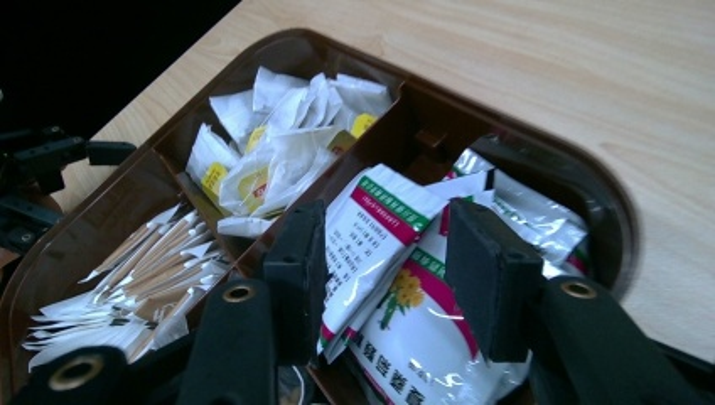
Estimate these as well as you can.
### quick check: the surface at <542, 321> or the surface at <585, 178> closer to cam?
surface at <542, 321>

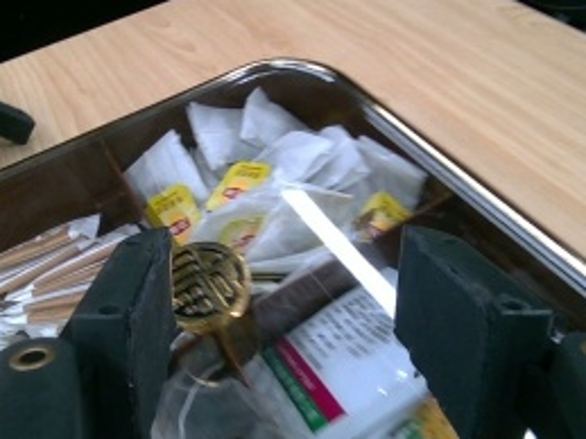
### quick check: the surface at <324, 32> or the gold round knob located at <209, 286> closer to cam?
gold round knob located at <209, 286>

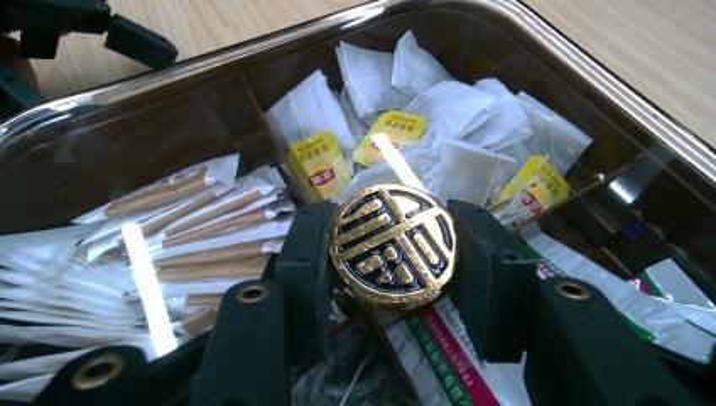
### quick check: the surface at <461, 249> or the surface at <705, 120> closer to cam?
surface at <461, 249>

